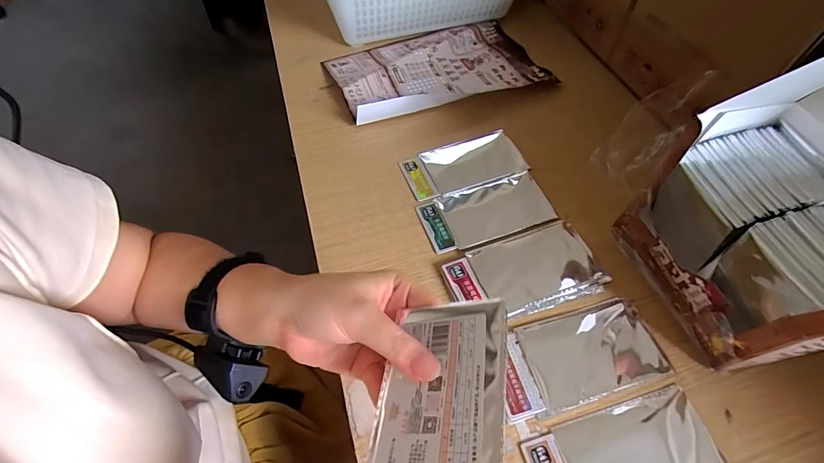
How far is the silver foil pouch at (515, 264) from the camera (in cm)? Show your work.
Endpoints: (453, 299), (590, 252)
True span ≈ 14.4 cm
Span in the image = √((590 - 453)² + (299 - 252)²) = 145 px
Focal length ≈ 380 px
Distance = focal length · true span / span in the image = 380 · 14.4 / 145 = 37.7 cm
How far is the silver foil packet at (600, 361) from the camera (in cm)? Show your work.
Endpoints: (506, 417), (668, 361)
True span ≈ 15.0 cm
Span in the image = √((668 - 506)² + (417 - 361)²) = 171 px
Distance = focal length · true span / span in the image = 380 · 15.0 / 171 = 33.3 cm
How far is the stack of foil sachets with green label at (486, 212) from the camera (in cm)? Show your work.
Endpoints: (424, 231), (543, 193)
True span ≈ 13.9 cm
Span in the image = √((543 - 424)² + (231 - 193)²) = 125 px
Distance = focal length · true span / span in the image = 380 · 13.9 / 125 = 42.3 cm
